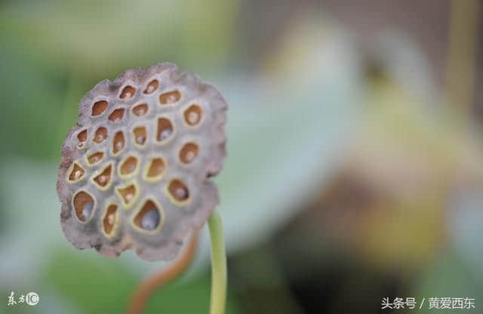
Input: From where this photo was taken, how far away is the seed pod hole at 149,217?
Options: 42 cm | 66 cm
Output: 42 cm
Input: What depth would a depth sensor at the camera report for the lotus seed pod at 143,163?
Options: 42 cm | 27 cm
Output: 42 cm
Input: Based on this photo, what's the distance between the seed pod hole at 149,217 and the lotus seed pod at 143,163?
Output: 3 cm.
Input: In this picture, how far from the camera is point 66,17?
Options: 95 cm | 54 cm
Output: 54 cm
Input: What's the depth of point 481,50 in this frame?
Options: 24 cm | 52 cm | 11 cm
Output: 52 cm
Input: Estimate the camera's range to point 107,12.
Options: 54 cm | 27 cm | 108 cm
Output: 54 cm
Input: Depth reading at point 312,118?
Options: 113 cm | 247 cm | 51 cm
Output: 51 cm
Input: Please determine how far apart point 481,50 and point 312,118 are.
Options: 17 cm | 11 cm | 8 cm
Output: 11 cm
